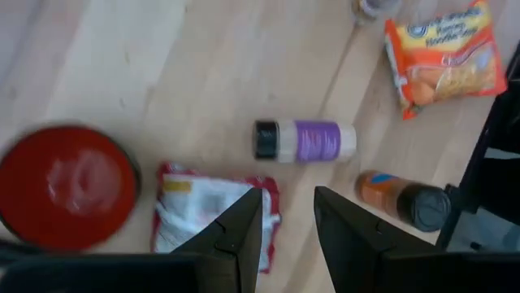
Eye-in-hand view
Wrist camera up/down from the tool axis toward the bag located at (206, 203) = down
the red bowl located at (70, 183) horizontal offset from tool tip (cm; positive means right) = -19.5
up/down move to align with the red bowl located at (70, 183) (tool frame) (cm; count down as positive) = 6.1
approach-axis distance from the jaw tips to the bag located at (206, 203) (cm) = 13.2
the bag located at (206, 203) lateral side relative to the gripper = left
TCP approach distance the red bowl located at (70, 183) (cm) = 12.7
